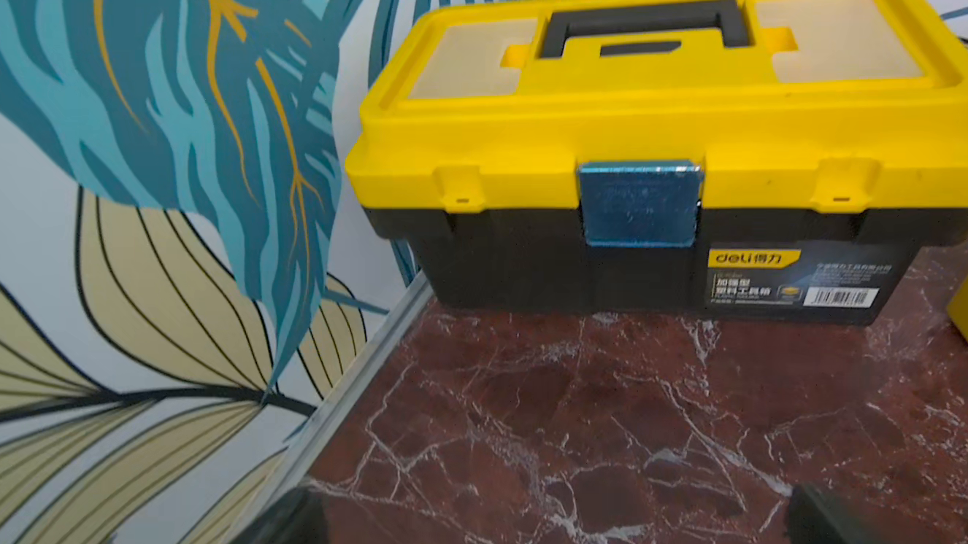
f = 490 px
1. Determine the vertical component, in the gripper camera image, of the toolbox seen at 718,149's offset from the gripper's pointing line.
Jog 7 mm up.
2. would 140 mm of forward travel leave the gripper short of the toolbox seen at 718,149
Yes.
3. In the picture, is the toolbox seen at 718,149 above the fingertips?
Yes.
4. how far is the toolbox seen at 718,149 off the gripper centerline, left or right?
I'd say 85 mm to the right.
